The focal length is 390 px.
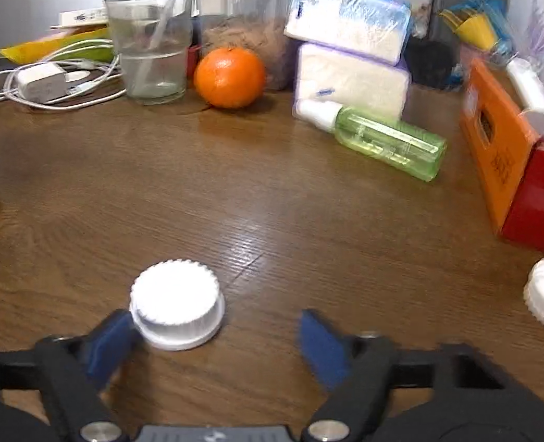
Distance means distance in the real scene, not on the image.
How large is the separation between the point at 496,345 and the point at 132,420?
17.2 centimetres

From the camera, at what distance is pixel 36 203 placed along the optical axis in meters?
0.222

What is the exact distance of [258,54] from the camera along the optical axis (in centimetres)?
37.1

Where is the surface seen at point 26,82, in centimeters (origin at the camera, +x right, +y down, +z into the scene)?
(-24.9, -14.6, 32.5)

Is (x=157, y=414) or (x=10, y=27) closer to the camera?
(x=157, y=414)

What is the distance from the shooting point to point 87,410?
0.061 meters

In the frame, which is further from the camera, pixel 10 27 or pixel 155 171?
pixel 10 27

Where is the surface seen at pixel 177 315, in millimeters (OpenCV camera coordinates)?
(-37, 38, 149)

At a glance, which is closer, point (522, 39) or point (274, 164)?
point (274, 164)

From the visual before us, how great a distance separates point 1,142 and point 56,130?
2.14 inches

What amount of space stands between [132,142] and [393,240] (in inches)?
8.20

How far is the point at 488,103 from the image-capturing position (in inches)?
11.28

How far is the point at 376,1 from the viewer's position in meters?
0.278

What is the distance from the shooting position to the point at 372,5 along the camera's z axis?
0.280 m

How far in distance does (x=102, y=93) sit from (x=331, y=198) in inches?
11.07

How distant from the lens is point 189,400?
137 mm

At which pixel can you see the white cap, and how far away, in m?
(178, 312), 0.150 m

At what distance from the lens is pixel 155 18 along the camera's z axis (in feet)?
0.994

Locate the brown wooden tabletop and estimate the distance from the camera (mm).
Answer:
(167, 187), 245 mm
